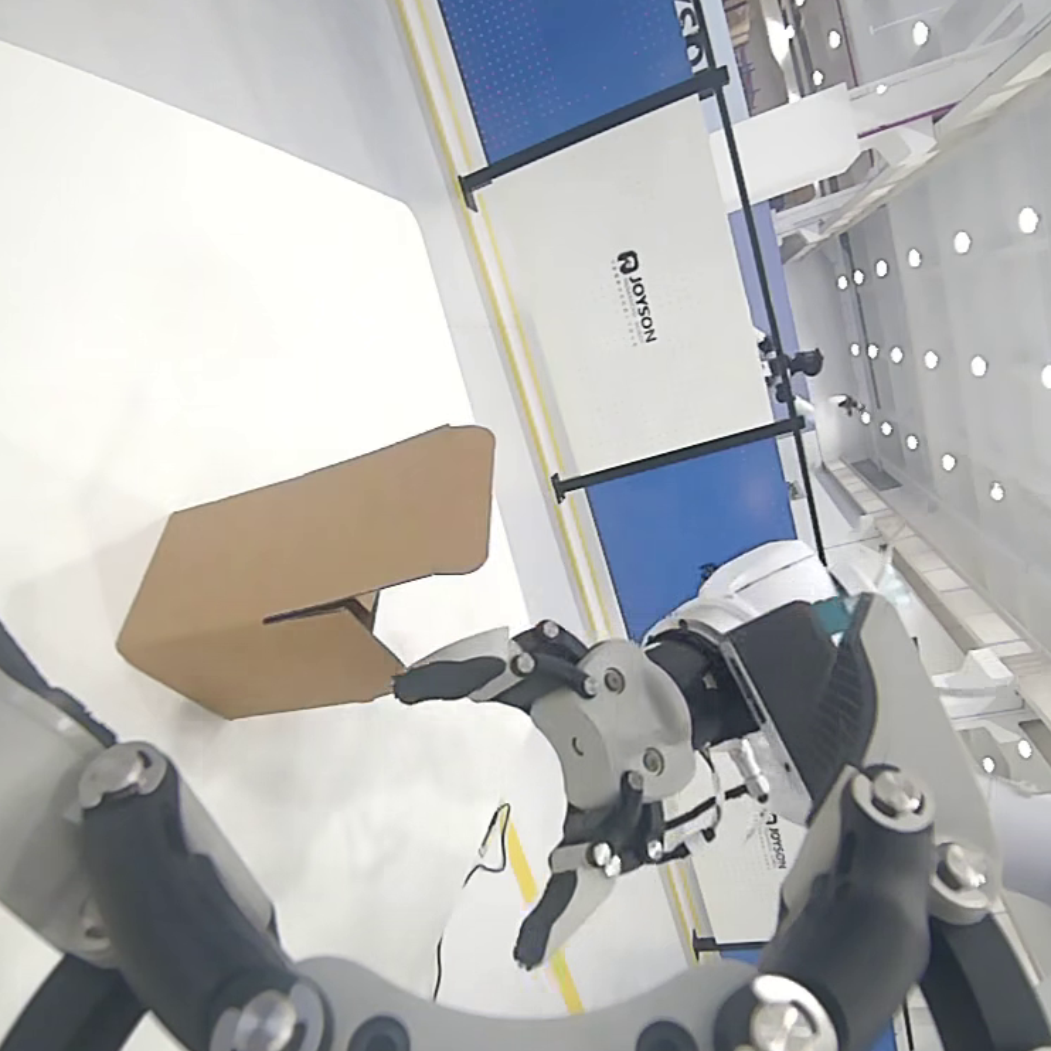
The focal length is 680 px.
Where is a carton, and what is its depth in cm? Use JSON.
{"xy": [296, 578], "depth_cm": 27.3}
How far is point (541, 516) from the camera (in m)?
3.12
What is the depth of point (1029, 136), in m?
4.75
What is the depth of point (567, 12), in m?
2.52
